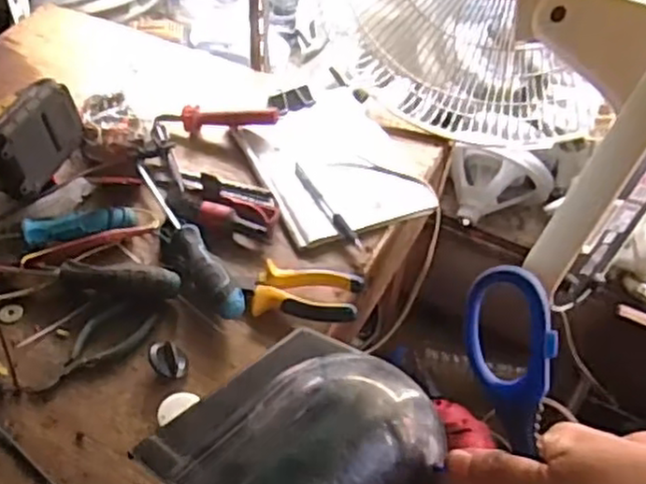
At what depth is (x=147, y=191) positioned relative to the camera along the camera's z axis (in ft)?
2.38

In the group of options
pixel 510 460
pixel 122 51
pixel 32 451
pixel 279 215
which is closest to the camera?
pixel 510 460

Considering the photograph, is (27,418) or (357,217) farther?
(357,217)

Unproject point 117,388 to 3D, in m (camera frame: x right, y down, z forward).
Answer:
(-0.176, 0.125, 0.575)

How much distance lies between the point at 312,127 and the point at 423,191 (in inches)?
5.78

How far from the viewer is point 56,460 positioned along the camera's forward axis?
1.745 feet

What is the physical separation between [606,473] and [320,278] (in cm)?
37.6

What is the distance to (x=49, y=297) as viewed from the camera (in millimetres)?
635

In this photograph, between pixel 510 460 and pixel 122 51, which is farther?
pixel 122 51

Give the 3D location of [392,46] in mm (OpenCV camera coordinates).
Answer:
(82, -242, 916)

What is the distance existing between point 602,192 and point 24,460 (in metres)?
0.52

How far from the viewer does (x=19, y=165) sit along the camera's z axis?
645 millimetres

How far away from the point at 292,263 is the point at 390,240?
0.11 metres

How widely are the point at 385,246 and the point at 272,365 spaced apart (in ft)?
1.14

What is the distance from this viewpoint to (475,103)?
0.87 metres

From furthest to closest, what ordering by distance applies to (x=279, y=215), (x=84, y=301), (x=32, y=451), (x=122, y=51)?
(x=122, y=51), (x=279, y=215), (x=84, y=301), (x=32, y=451)

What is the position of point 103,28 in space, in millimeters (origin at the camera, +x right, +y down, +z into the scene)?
(-307, -297, 970)

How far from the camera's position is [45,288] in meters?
0.63

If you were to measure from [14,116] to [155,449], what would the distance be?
443 mm

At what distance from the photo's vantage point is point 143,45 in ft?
3.07

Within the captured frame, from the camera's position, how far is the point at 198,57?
91.5 centimetres

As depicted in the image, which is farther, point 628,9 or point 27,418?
point 628,9

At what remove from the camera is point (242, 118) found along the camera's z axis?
0.78m
